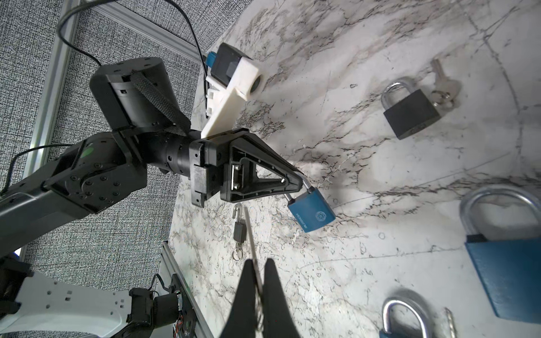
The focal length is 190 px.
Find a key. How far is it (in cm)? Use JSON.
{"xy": [446, 90], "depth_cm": 15.4}
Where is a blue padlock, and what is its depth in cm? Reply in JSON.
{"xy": [310, 209], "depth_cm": 18.6}
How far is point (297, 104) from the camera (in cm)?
28.9
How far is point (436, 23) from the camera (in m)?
0.167
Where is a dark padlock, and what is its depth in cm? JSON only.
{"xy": [410, 115], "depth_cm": 16.1}
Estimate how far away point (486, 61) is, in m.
0.139
